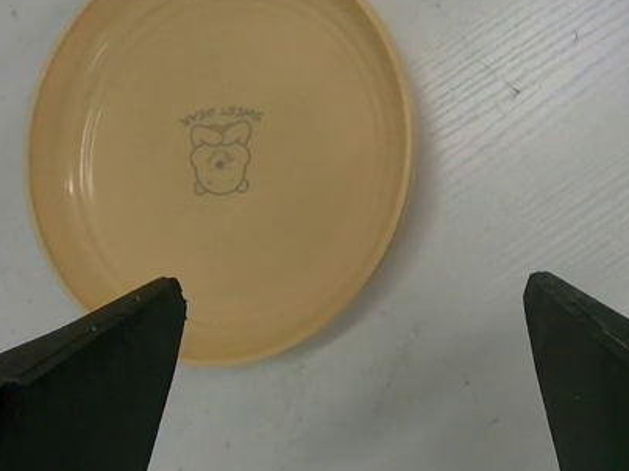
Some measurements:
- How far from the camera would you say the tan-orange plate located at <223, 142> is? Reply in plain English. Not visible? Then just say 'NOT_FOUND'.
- The depth is 305 mm.
